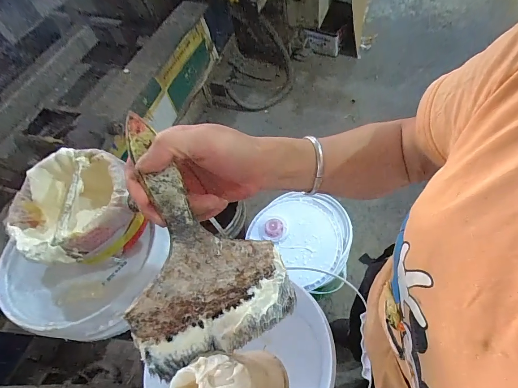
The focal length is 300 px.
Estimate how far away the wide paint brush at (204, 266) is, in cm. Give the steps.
Edge pixels: (129, 111), (239, 349)
Physical size parallel to the image plane ≈ 21.7 cm
Size in the image = √((239 - 129)² + (349 - 111)²) = 262 px
Distance = focal length · physical size / size in the image = 300 · 21.7 / 262 = 24.8 cm
